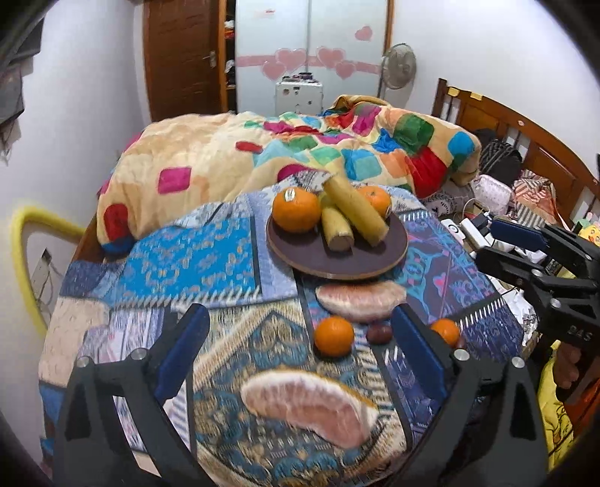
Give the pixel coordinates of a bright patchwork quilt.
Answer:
(300, 157)

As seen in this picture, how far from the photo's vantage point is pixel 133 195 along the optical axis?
498mm

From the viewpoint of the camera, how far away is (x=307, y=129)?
0.890m

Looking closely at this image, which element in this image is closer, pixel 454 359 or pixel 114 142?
pixel 454 359

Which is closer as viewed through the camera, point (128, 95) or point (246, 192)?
point (246, 192)

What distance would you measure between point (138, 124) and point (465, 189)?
2.826 metres

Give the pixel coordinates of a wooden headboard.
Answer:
(525, 135)

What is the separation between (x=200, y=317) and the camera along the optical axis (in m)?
0.099

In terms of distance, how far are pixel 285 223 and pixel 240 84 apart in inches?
74.94

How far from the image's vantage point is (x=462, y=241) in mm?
612

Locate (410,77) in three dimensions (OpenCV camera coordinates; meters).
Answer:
(0.898, -1.337, 1.367)

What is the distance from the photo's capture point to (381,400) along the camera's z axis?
0.159m

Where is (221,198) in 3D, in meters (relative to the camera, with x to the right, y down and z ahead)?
(-0.179, -0.098, 0.495)

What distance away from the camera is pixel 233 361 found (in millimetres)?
190

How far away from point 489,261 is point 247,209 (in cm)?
43.0

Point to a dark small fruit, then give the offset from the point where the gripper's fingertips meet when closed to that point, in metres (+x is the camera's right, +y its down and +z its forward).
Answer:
(379, 333), offset (0.076, 0.055, 0.071)

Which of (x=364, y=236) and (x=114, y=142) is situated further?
(x=114, y=142)

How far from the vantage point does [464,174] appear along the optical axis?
65.3 centimetres

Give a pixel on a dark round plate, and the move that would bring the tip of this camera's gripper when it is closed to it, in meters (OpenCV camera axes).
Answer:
[300,255], offset (0.000, -0.018, 0.153)

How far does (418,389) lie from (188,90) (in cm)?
278.5

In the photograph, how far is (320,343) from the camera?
7.30 inches
